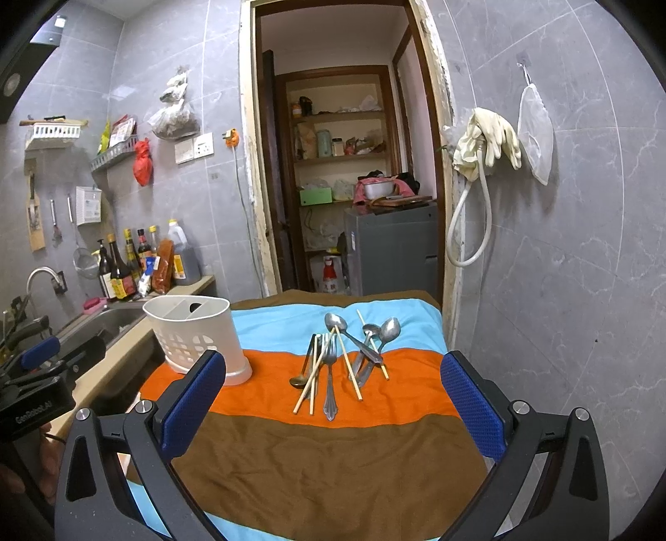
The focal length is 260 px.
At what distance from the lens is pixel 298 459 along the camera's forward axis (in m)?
0.236

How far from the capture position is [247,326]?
515 millimetres

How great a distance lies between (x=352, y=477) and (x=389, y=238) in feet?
3.825

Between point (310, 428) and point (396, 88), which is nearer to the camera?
point (310, 428)

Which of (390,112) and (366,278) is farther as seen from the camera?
(390,112)

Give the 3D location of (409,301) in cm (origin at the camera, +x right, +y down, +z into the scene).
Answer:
(16.9, 5.1, 52.5)

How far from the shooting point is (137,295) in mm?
795

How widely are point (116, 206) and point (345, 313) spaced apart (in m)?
1.152

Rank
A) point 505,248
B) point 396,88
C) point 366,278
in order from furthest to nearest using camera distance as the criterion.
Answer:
point 396,88 > point 366,278 > point 505,248

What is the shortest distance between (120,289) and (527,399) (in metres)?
1.482

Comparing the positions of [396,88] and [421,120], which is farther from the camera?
[396,88]

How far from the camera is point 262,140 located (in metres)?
0.854

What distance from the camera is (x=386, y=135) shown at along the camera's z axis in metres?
1.896

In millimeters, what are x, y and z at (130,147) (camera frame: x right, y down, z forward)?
(-823, -534, 706)

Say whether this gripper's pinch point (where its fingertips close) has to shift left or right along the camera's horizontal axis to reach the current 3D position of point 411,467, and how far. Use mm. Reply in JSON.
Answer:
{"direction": "right", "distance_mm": 86}

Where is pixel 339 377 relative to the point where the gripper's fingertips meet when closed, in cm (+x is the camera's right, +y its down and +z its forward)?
(1.2, 11.7, 24.6)

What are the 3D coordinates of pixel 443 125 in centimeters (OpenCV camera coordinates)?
(42.2, -56.4, 76.1)

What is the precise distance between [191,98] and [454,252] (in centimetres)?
120.8

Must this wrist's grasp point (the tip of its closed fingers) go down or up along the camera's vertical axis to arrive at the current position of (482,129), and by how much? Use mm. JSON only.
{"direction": "up", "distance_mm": 479}

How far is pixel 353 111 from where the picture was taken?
5.953 ft

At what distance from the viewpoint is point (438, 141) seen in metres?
0.827

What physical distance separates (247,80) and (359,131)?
148.6cm

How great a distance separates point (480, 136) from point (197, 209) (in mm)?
1019

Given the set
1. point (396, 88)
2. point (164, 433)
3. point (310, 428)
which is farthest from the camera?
point (396, 88)

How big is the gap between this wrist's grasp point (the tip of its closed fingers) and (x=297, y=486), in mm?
199

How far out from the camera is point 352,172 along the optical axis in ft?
6.839

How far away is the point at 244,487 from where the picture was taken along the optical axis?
0.195m
